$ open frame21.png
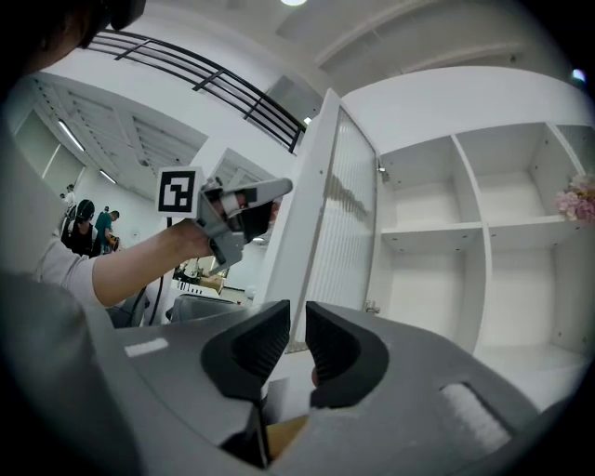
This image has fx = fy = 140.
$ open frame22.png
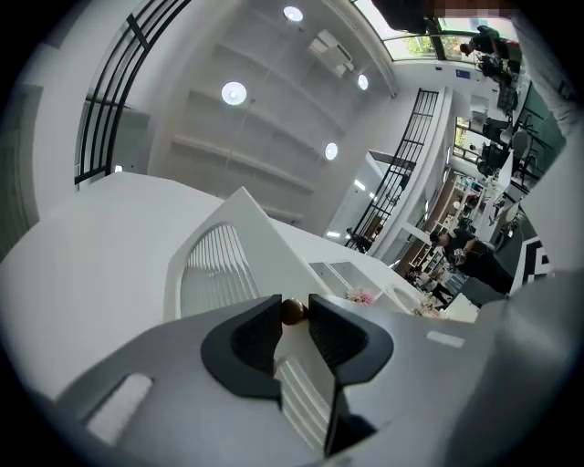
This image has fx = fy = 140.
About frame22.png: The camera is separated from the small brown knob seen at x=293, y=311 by 10.4 centimeters.
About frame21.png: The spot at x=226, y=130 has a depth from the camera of 107.1 centimeters.
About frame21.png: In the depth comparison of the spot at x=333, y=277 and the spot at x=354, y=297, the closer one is the spot at x=333, y=277.
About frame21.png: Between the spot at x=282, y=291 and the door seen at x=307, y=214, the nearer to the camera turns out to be the spot at x=282, y=291.
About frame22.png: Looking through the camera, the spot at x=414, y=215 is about 334.4 centimeters away.
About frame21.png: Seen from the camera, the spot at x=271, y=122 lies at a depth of 160.7 centimeters.
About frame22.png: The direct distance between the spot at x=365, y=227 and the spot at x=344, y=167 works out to 233.5 centimeters.
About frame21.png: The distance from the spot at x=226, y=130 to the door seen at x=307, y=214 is 149.5 centimeters.
